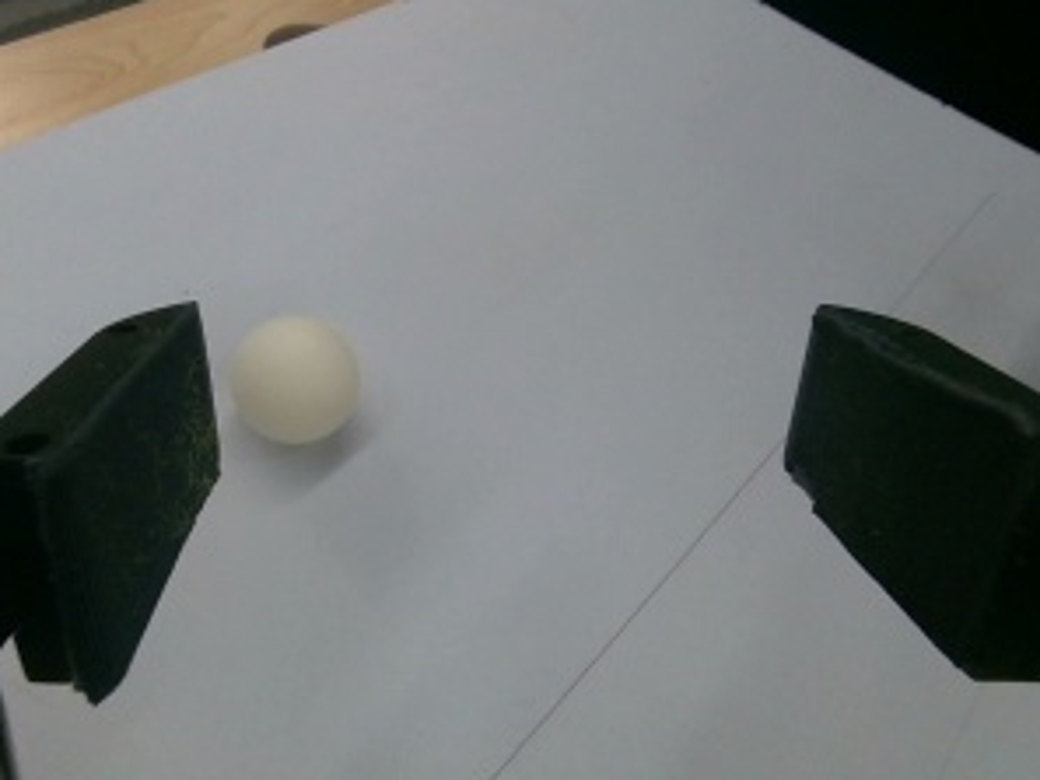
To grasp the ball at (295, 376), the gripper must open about 38 mm.
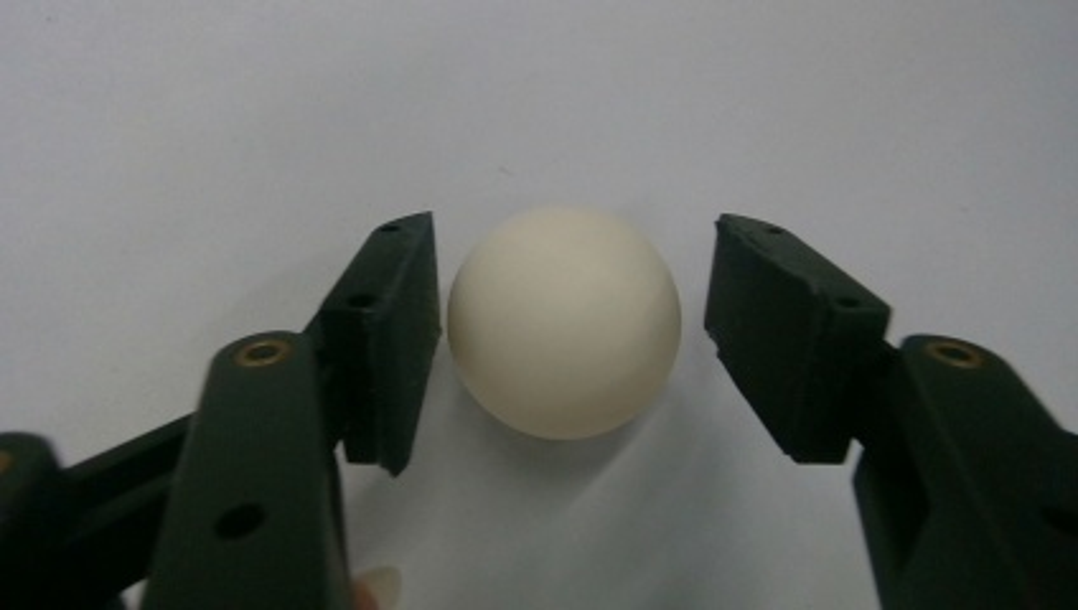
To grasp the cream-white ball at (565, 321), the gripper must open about 35 mm.
